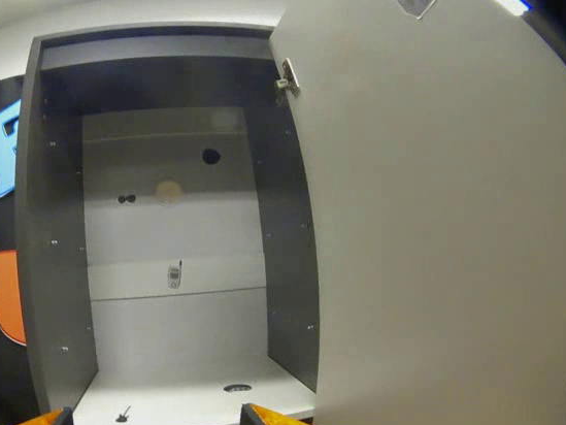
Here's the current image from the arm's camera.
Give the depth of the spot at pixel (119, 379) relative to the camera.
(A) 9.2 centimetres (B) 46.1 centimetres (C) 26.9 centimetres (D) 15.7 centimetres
B
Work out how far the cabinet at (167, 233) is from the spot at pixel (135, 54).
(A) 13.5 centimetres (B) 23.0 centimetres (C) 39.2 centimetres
C
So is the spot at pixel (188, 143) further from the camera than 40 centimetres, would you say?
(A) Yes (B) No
A
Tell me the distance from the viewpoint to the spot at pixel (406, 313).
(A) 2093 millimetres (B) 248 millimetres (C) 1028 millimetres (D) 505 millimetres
B
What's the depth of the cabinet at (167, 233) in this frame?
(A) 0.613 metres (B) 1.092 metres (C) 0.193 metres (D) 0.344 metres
A
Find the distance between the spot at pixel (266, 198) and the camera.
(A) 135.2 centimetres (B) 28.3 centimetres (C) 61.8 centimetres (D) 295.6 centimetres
C
